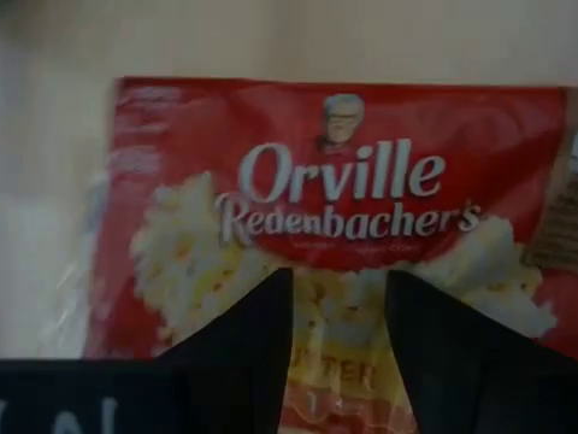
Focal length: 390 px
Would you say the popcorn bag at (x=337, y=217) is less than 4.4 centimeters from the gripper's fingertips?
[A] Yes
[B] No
A

